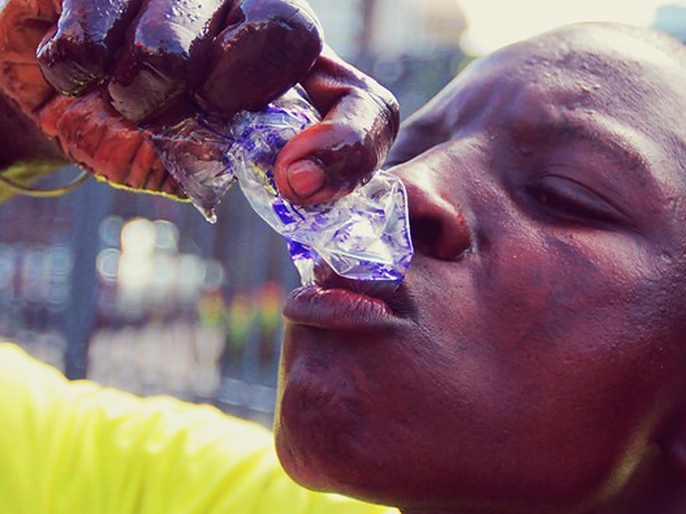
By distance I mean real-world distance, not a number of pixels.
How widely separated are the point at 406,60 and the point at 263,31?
14.7 ft

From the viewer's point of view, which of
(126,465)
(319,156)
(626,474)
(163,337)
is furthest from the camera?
(163,337)

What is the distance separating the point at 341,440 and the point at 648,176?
1.96 feet

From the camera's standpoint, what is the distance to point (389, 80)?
567 centimetres

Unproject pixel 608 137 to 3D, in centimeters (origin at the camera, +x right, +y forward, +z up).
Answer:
(40, 153, 18)

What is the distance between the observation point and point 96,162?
4.89ft

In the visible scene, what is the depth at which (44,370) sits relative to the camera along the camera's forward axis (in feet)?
7.48

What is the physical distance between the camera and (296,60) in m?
1.25

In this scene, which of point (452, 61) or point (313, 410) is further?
point (452, 61)

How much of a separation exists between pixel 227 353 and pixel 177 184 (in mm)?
5439

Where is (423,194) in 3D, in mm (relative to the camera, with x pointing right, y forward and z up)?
(116, 1468, 90)

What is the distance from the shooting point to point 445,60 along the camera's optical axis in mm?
5387

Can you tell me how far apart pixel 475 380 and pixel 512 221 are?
25 cm

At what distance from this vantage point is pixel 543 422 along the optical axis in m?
1.42

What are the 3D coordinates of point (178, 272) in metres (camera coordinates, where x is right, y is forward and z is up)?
(-1.16, 7.27, -0.11)

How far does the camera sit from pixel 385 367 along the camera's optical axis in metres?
1.37

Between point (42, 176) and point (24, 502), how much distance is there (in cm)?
64

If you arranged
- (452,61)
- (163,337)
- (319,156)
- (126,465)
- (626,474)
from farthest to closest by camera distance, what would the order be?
(163,337), (452,61), (126,465), (626,474), (319,156)

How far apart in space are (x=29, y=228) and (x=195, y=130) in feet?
24.3

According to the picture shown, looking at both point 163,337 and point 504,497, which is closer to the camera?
point 504,497

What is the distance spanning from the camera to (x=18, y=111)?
5.92 feet

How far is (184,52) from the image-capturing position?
1.19 metres

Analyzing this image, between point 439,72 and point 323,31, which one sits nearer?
point 323,31
